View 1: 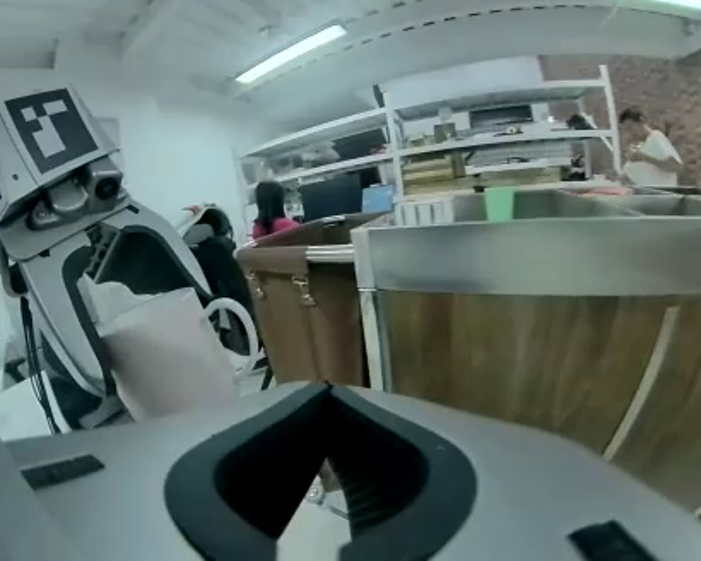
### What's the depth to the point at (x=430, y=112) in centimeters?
roughly 210.5 centimetres

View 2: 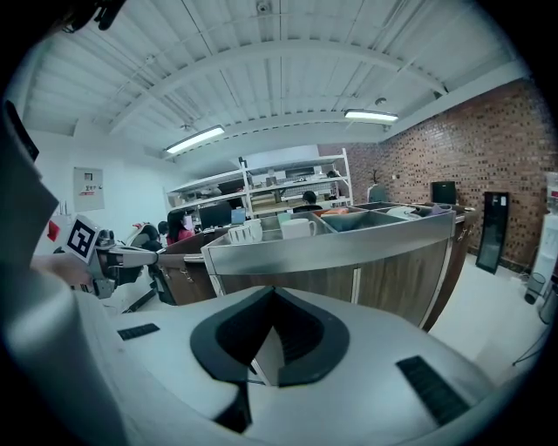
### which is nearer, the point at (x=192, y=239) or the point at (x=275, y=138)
the point at (x=192, y=239)

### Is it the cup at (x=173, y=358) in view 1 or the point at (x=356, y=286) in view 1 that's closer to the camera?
the cup at (x=173, y=358) in view 1

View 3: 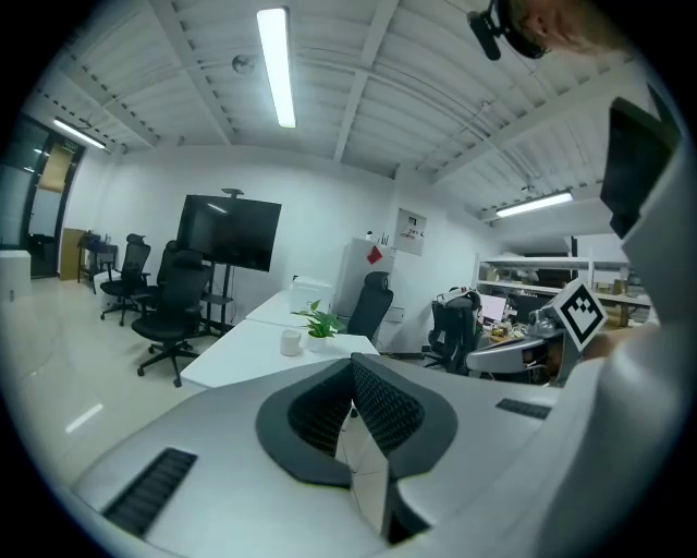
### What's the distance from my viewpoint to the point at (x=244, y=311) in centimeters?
roughly 181.5 centimetres

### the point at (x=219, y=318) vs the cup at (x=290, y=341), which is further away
the point at (x=219, y=318)

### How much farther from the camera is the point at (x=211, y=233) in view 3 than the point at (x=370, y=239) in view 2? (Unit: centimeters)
106.7 centimetres

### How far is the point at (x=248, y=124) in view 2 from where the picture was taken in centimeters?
roughly 223.8 centimetres

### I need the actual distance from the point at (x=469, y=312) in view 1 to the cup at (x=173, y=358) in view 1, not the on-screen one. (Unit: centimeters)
roughly 28.5 centimetres

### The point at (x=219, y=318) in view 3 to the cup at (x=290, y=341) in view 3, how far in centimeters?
roughly 186.3 centimetres

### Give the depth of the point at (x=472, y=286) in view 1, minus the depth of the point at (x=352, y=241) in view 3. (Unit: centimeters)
-132.5 centimetres

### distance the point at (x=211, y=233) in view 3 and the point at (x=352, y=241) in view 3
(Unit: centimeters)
roughly 141.8 centimetres

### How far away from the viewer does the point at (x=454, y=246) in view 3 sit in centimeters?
roughly 238.5 centimetres

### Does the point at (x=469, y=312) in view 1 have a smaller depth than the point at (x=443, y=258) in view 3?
yes

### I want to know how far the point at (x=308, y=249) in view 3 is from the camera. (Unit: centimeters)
roughly 197.5 centimetres

